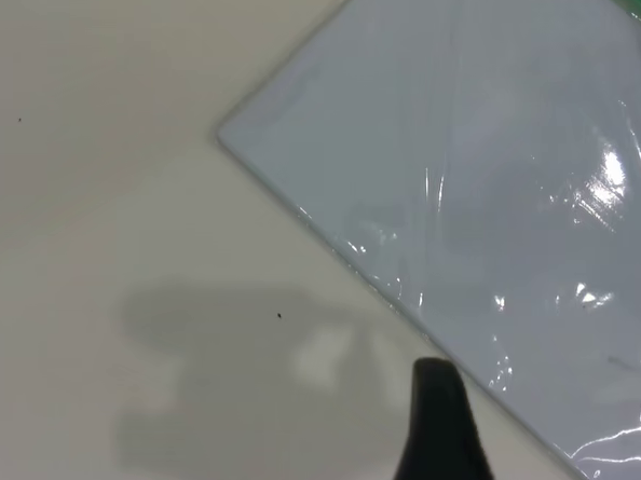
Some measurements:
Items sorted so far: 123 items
Operator: depth of the spot seen at 485,172
Answer in inches.
Robot: Around 13.8 inches.
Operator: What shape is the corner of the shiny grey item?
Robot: Roughly a right angle, slightly rounded
Operator: From this vantage point, how far off is the surface at 617,59? Answer in inches.
Robot: Around 14.5 inches.
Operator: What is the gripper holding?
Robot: Nothing that can be seen
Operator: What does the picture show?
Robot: A flat grey item with a shiny, clear plastic-like covering lies on a pale surface, with a dark gripper finger at the bottom edge and a soft shadow beside it.
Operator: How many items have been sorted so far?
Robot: So far, 123 items have been sorted.
